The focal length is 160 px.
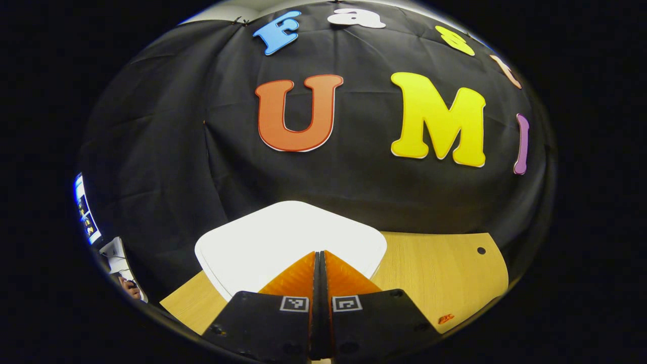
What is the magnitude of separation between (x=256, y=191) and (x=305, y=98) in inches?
16.52

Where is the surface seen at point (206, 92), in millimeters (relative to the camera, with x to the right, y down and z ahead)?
(-527, -486, 472)

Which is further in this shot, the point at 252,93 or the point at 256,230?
the point at 252,93

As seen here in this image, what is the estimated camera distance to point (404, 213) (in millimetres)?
466

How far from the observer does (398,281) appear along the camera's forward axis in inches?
13.23

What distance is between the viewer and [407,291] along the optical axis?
0.294m

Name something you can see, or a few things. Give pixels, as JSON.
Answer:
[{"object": "screen", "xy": [83, 207]}]

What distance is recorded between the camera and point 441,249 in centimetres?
41.5

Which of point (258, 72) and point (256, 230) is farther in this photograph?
point (258, 72)

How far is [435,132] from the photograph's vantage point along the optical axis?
333mm

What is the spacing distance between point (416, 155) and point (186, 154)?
83.3cm

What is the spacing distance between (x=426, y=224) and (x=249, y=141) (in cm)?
70.3

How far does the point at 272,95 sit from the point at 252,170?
30.5cm

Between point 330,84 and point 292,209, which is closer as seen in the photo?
point 292,209

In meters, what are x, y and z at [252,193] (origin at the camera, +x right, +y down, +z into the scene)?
(-0.276, 0.033, 0.599)

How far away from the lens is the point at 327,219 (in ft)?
0.766

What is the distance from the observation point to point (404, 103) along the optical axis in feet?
1.109

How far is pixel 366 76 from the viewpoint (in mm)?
347
